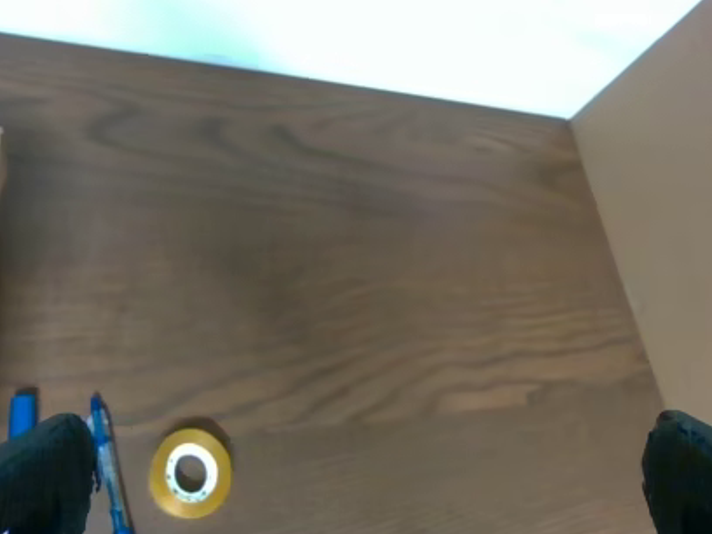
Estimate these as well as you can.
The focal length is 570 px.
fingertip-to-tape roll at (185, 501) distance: 333 millimeters
